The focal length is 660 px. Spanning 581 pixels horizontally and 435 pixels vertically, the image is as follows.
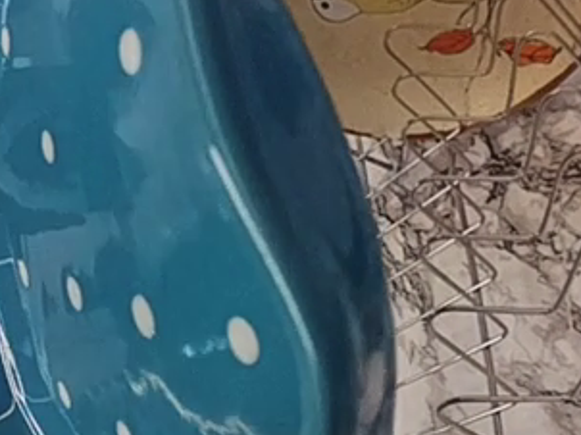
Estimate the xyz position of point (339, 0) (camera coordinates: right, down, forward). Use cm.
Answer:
(2.5, -10.7, 31.7)

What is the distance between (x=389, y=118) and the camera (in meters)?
0.349

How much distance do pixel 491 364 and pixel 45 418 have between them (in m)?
0.207

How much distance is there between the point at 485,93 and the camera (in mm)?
330

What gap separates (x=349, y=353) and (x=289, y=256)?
0.011m

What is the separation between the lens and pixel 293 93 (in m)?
0.068

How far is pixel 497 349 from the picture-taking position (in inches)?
11.99

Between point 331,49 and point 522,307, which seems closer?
point 522,307

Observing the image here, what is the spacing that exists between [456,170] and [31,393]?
0.267m

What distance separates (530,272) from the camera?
307mm

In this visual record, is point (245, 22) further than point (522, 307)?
No

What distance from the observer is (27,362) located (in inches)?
7.60

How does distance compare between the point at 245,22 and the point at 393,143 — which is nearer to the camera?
the point at 245,22

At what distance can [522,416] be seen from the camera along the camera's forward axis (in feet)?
0.913

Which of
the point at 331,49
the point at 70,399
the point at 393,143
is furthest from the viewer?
the point at 393,143

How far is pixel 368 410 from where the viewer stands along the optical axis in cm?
6.4

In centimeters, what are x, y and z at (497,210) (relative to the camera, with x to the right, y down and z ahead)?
(10.9, -0.4, 33.9)

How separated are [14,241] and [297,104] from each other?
14.7 centimetres

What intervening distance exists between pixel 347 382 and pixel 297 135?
0.081ft

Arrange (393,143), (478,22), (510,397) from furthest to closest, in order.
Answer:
1. (393,143)
2. (478,22)
3. (510,397)

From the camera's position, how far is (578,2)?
28.5 centimetres

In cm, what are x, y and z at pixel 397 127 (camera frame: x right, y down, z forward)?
(5.7, -4.8, 35.1)
